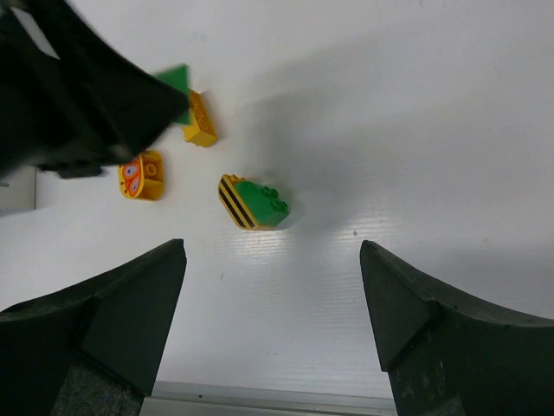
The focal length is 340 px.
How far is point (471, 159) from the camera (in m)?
0.261
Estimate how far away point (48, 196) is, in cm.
49.2
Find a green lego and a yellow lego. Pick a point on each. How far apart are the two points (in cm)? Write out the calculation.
Green lego: at (262, 201), depth ≈ 30.4 cm
Yellow lego: at (141, 177), depth ≈ 37.0 cm
Gap across the image ≈ 14.0 cm
Depth gap = 37.0 − 30.4 = 6.6 cm
Total distance = √(gap across the image² + depth gap²) = √(14.0² + 6.6²) = 15.5 cm
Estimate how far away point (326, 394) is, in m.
0.296
